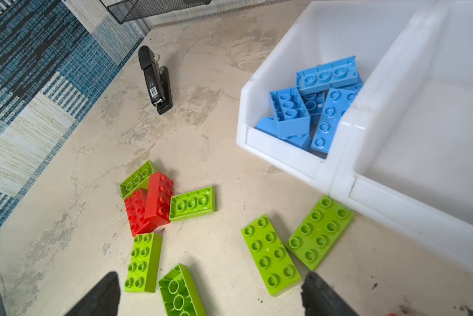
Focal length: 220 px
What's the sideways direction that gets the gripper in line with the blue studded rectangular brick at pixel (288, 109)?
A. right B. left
A. right
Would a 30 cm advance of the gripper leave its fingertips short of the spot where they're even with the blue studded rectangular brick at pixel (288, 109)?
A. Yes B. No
B. No
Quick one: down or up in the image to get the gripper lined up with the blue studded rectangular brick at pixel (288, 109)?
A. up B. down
A. up
